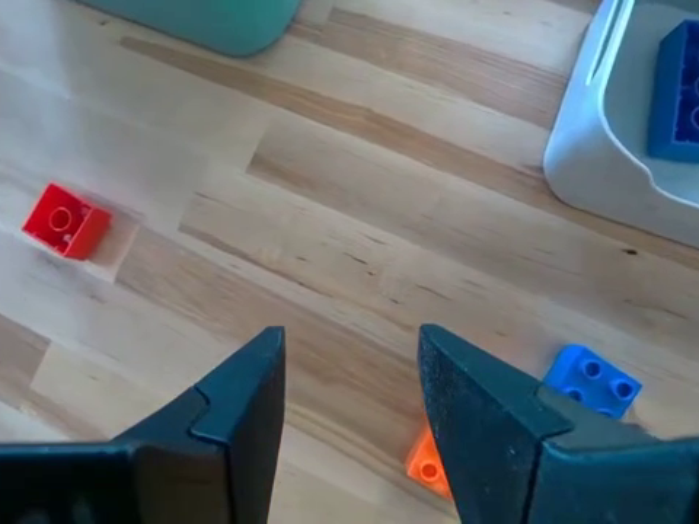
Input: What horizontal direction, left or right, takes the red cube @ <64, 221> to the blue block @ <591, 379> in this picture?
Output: right
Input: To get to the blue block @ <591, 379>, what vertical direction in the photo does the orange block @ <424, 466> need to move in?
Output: up
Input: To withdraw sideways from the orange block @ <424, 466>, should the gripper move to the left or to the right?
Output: left
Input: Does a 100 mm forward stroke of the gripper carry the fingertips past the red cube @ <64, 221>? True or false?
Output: false
